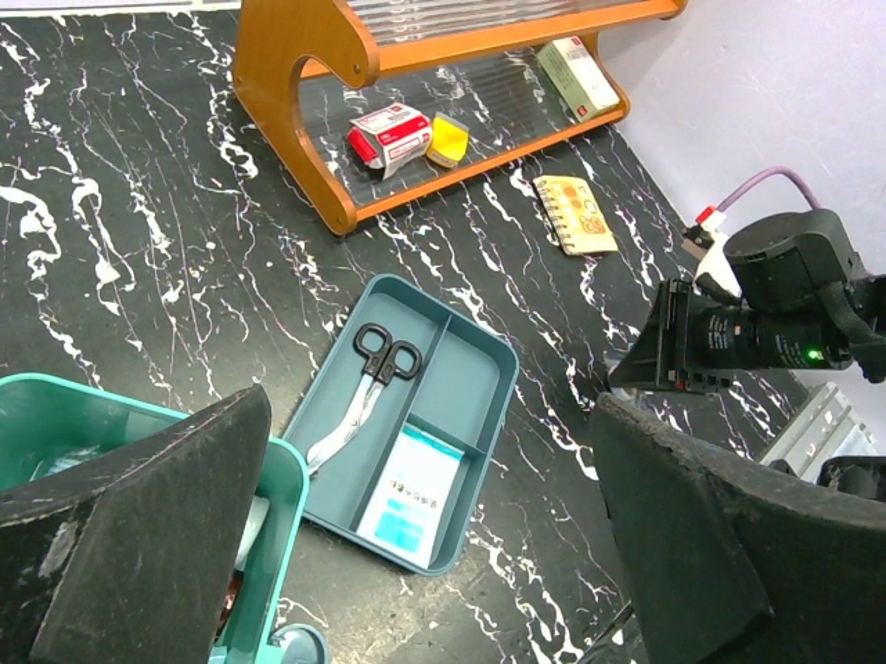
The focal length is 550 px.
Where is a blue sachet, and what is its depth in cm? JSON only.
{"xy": [413, 491], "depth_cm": 43.1}
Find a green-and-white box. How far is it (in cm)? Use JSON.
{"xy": [577, 75], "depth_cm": 70.7}
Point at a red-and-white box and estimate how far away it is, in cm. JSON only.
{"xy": [391, 139], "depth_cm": 52.7}
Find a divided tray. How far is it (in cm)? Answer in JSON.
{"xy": [464, 361], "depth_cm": 50.5}
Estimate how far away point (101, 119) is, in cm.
45.1
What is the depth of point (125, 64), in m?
0.481
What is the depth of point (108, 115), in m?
0.455
